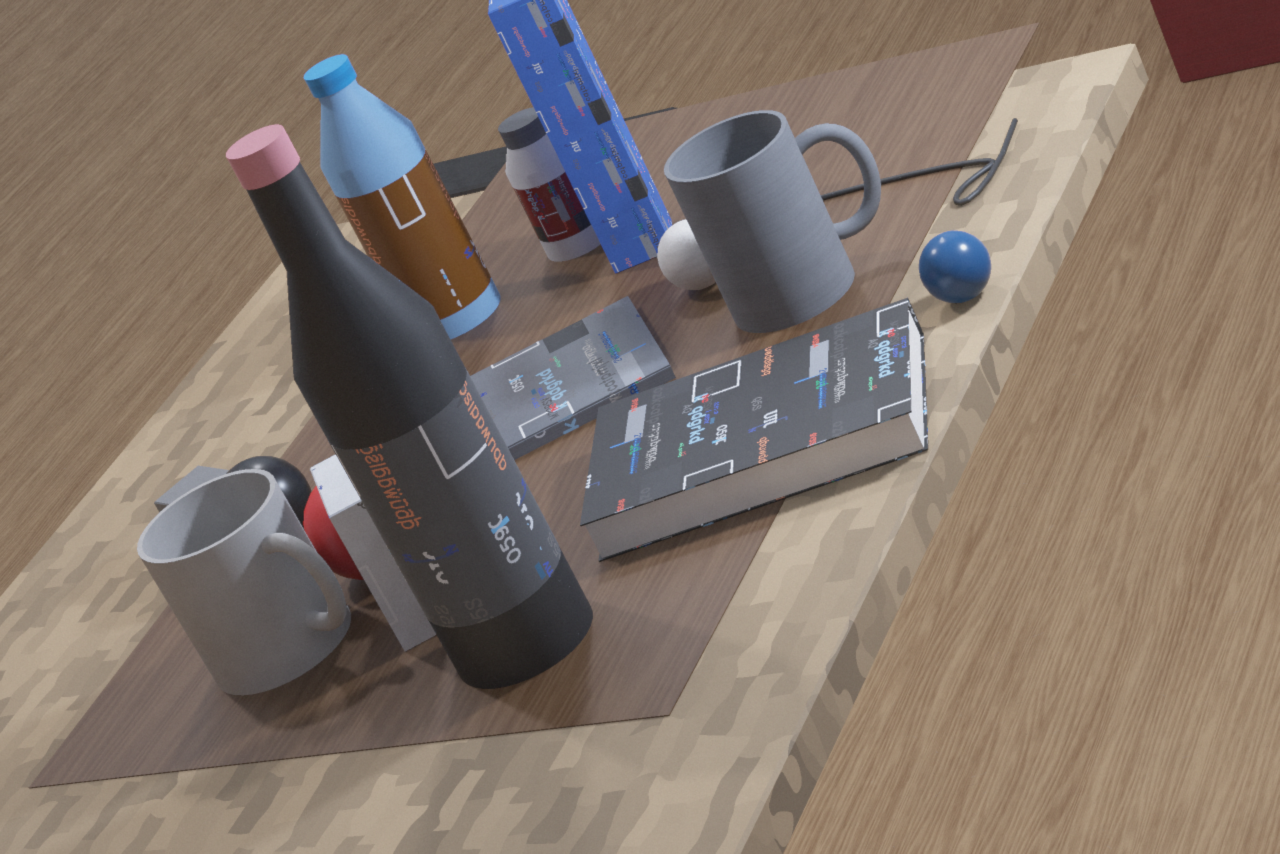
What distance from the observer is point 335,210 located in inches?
191.39

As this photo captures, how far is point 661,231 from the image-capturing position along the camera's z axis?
72.18 inches

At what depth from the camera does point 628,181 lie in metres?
1.817

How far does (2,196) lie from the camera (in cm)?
572.1

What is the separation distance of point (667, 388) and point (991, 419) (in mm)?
1781

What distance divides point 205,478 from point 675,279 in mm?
304

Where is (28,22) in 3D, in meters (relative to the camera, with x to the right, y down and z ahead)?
(-1.414, -0.935, 6.792)

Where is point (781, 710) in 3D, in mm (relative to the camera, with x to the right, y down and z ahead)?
(65, 130, 1350)

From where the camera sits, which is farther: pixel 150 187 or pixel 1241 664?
pixel 150 187

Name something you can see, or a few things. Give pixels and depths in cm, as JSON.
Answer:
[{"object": "ball", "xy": [955, 266], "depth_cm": 159.1}]

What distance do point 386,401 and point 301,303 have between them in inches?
2.42

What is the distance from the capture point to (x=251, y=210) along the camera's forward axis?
16.527ft

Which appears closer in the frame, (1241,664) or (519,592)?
(519,592)

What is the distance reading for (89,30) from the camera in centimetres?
650.1

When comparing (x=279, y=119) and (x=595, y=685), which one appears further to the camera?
(x=279, y=119)

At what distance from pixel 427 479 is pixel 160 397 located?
3139 millimetres

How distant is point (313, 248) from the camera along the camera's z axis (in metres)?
1.382

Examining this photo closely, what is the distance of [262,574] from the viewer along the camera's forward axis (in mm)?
1549
